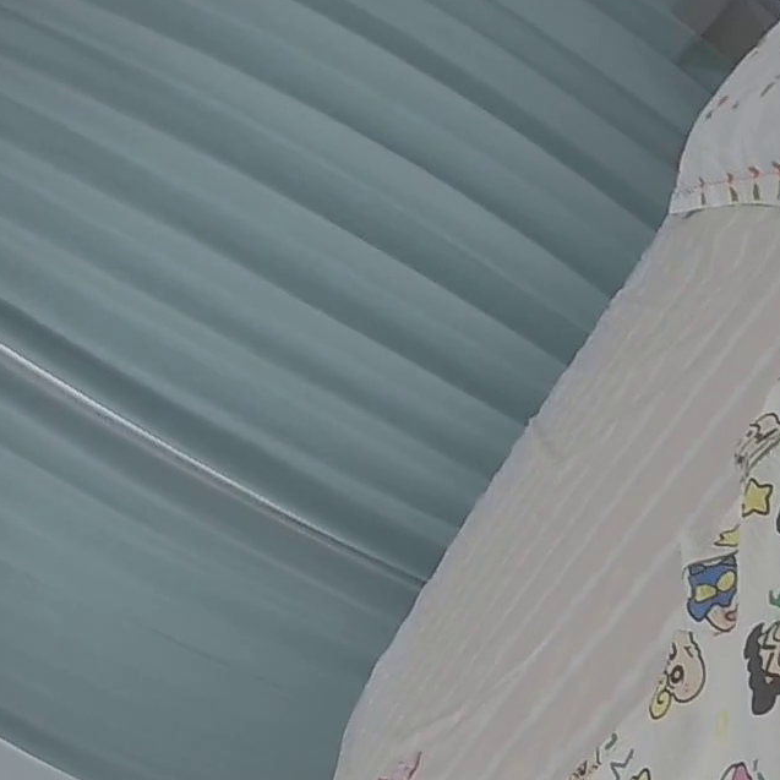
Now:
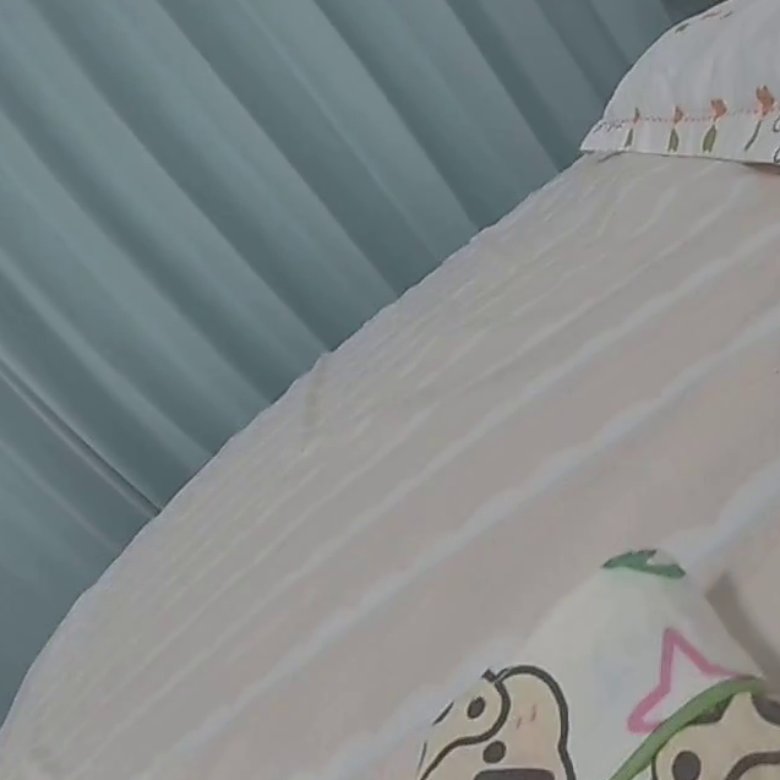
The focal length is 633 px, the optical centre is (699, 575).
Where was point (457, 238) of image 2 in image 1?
[595, 305]
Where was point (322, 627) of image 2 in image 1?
[645, 503]
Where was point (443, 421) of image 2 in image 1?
[666, 402]
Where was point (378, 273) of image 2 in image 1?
[542, 350]
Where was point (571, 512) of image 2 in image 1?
[751, 400]
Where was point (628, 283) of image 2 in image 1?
[741, 298]
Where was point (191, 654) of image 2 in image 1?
[549, 577]
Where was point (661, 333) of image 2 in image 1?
[766, 318]
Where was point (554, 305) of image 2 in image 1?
[703, 324]
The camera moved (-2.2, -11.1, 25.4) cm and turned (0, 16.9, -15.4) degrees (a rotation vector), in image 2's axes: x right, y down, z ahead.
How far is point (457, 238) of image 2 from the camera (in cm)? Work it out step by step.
Same point in image 1: (595, 305)
Lens distortion: too large to triangulate
Depth ≈ 109.8 cm
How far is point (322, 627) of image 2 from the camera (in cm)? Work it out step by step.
Same point in image 1: (645, 503)
Lens distortion: too large to triangulate
Depth ≈ 23.7 cm
